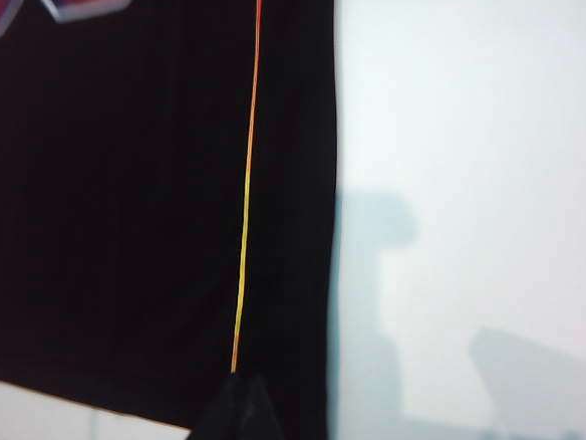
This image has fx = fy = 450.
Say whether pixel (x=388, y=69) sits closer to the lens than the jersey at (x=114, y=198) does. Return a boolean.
true
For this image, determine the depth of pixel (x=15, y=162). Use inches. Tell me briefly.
The range from the camera to pixel (x=15, y=162) is 11.5 in.
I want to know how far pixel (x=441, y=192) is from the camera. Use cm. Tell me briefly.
In this image, the depth of pixel (x=441, y=192) is roughly 18.5 cm.
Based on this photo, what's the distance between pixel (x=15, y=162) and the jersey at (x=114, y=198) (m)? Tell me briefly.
The jersey at (x=114, y=198) lies at a distance from pixel (x=15, y=162) of about 0.091 m.
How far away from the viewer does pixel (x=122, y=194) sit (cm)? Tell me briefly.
The distance from the camera to pixel (x=122, y=194) is 25.1 cm.
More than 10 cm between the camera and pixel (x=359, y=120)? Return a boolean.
true
